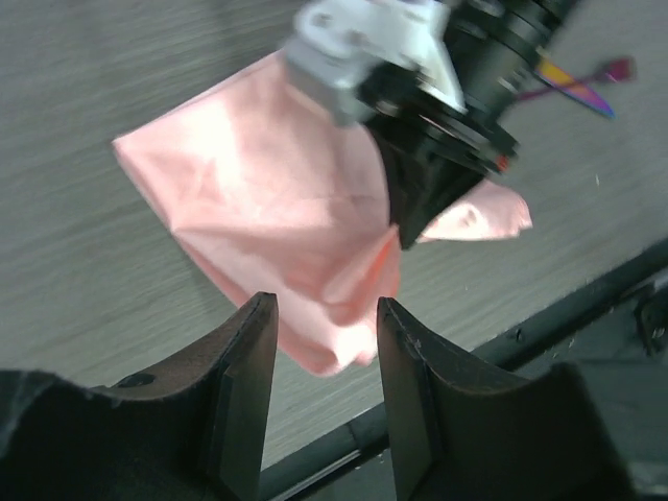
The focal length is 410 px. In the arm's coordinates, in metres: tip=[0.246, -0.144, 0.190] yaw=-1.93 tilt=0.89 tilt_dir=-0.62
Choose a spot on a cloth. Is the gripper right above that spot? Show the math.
Cloth: pixel (269, 193)
Where the gripper would land: (257, 271)
Gap right in the image ≈ 0.010 m
Gap up in the image ≈ 0.061 m
Image right, in the arm's axes = (cos(yaw), sin(yaw)) = (cos(-1.93), sin(-1.93)) = (-0.352, -0.936)
Image up, in the arm's axes = (-sin(yaw), cos(yaw)) = (0.936, -0.352)
Move = gap right * image right + gap up * image up = 0.010 * (-0.352, -0.936) + 0.061 * (0.936, -0.352) = (0.054, -0.031) m
Goal = tip + move = (0.246, -0.144) + (0.054, -0.031) = (0.300, -0.175) m
Distance to move = sqrt(0.054^2 + (-0.031)^2) = 0.062 m
Lined up (within 0.02 m)? 0.062 >= 0.02, so no
